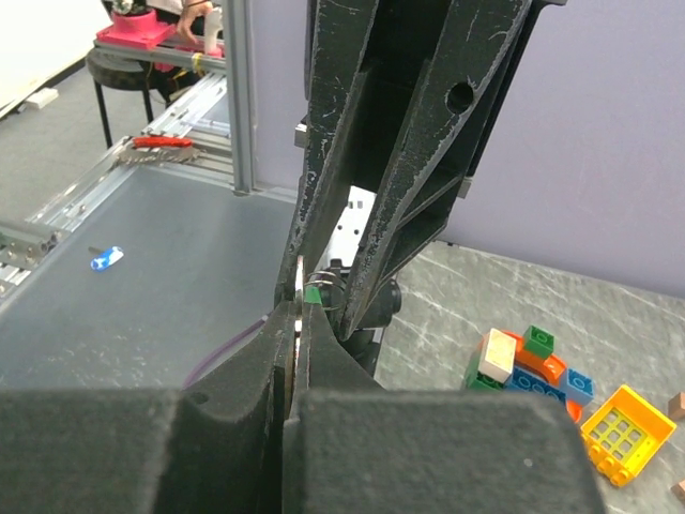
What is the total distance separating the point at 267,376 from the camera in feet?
0.28

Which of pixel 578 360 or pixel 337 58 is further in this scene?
pixel 578 360

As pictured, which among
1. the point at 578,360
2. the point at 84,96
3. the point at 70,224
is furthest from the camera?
the point at 84,96

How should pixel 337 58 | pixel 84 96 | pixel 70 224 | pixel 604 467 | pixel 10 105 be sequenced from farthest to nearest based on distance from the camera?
pixel 84 96
pixel 10 105
pixel 70 224
pixel 604 467
pixel 337 58

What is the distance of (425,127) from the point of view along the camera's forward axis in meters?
0.14

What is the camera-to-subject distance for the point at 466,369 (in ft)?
1.97

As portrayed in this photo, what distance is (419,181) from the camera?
149 mm

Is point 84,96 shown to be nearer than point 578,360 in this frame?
No

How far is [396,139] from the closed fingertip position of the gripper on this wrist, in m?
0.07

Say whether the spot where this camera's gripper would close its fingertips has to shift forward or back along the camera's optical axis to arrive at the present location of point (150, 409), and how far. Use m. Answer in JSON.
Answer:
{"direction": "back", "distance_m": 0.116}

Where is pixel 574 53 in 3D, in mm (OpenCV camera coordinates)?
(286, -252, 584)

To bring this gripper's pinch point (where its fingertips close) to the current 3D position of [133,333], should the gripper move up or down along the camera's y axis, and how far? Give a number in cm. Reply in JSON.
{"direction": "down", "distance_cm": 8.0}

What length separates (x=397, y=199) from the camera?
150mm

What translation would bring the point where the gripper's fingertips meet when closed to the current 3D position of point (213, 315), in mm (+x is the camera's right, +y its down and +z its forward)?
(-160, 60, 465)

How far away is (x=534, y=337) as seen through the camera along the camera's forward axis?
596mm

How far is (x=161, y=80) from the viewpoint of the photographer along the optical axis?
1.21m

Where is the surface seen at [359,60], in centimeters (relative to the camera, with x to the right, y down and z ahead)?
(0.5, -6.0, 14.3)

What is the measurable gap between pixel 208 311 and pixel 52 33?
2861 mm

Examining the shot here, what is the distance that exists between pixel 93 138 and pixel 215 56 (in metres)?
1.47

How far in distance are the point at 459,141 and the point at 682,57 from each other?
56.6cm

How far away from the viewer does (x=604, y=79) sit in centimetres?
59.6

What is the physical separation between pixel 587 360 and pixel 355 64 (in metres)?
0.62

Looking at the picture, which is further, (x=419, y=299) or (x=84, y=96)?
(x=84, y=96)

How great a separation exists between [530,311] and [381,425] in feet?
2.33

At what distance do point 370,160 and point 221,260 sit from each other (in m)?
0.56

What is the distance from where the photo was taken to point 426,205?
174 mm

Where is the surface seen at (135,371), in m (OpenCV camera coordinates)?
(-0.249, 0.137, 0.545)
